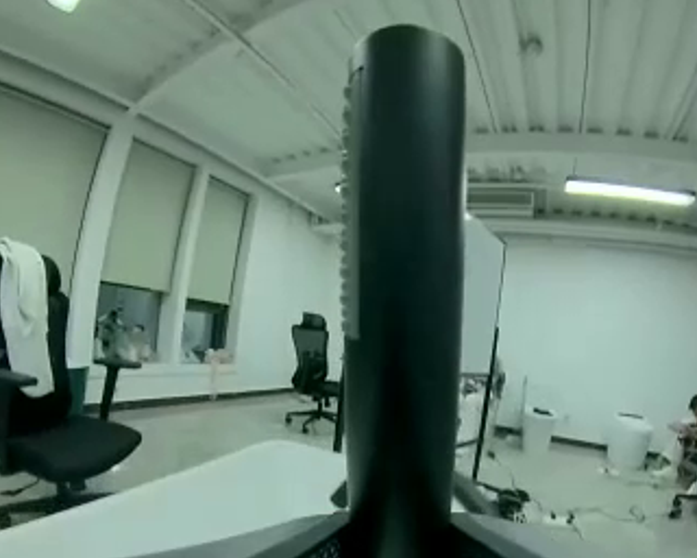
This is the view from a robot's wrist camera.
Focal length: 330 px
(1) What is the distance between the camera and the point at (x=329, y=168)?
Solution: around 3.61 metres
(2) Is the point at (x=556, y=341) set back farther from the camera than the point at (x=471, y=360)?
Solution: yes
(3) What is the depth value of the point at (x=693, y=251)?
Solution: around 2.59 metres
(4) If I'm looking through this camera, how far away is the point at (x=480, y=83)?
Solution: around 2.21 metres
